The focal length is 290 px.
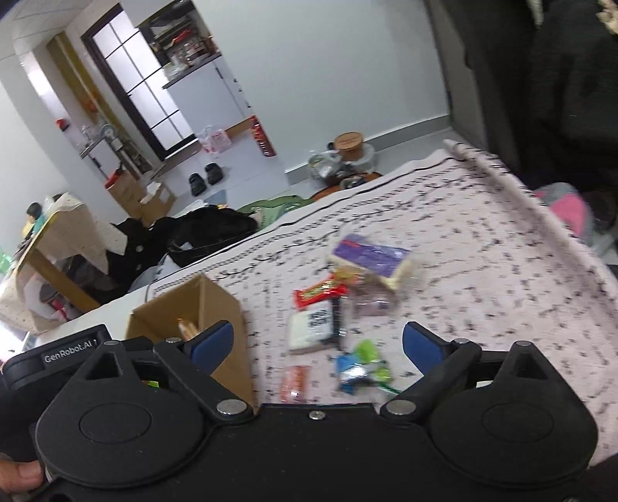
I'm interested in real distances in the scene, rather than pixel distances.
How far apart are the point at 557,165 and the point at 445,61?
3.561 feet

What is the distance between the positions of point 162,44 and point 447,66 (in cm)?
243.8

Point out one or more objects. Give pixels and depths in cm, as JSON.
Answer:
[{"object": "white packet", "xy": [313, 328], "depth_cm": 29.7}, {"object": "orange sachet", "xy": [295, 380], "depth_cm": 28.0}, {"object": "purple pack", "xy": [371, 259], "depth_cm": 31.3}, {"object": "box", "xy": [216, 305], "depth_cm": 31.7}, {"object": "red bar", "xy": [320, 293], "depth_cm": 33.8}]

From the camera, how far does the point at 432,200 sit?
36.7cm

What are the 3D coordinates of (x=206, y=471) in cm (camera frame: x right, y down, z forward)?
(-1.9, 3.8, 3.7)

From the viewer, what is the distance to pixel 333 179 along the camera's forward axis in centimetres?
120.0

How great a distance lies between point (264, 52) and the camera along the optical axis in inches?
37.38

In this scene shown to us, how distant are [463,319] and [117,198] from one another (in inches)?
76.45

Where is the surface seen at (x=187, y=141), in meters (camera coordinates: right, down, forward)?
(-1.369, -1.190, 2.664)

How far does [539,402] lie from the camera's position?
0.150 feet

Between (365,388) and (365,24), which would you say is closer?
(365,388)

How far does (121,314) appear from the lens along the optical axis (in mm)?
508

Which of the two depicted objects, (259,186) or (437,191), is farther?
(259,186)

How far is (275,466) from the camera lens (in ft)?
0.132

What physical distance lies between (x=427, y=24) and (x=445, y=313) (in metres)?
1.266

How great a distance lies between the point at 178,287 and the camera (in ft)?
1.099

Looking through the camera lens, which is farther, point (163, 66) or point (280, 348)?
point (163, 66)

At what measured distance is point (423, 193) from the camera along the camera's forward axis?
37.8 centimetres
